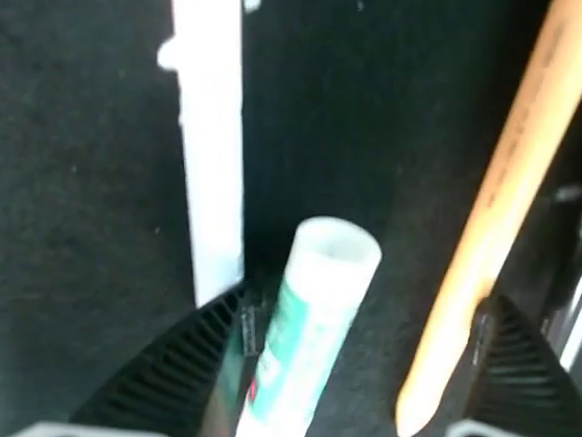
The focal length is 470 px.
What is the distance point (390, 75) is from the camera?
115mm

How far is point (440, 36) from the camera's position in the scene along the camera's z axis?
111 mm

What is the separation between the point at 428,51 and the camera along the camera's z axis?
11.3 centimetres

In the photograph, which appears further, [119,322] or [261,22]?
[119,322]

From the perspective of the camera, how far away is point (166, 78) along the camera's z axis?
0.118m

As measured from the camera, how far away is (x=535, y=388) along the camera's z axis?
91 millimetres

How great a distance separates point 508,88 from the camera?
11.8cm

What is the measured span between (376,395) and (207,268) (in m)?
0.079

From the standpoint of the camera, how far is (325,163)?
0.414ft

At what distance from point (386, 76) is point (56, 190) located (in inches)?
3.70

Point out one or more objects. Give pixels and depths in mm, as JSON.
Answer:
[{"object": "white-and-green glue stick", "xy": [306, 353], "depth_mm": 133}, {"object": "orange pencil", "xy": [505, 176], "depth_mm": 119}, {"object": "white pen", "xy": [210, 133], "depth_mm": 120}]

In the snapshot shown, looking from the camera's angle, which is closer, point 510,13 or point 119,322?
point 510,13

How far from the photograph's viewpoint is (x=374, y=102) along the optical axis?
0.118 meters

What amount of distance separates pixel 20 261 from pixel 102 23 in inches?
3.11

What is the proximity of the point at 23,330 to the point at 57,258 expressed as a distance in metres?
0.037

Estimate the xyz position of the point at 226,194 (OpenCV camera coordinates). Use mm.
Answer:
(-18, -6, 128)

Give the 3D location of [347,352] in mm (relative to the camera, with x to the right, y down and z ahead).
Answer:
(19, 45, 161)
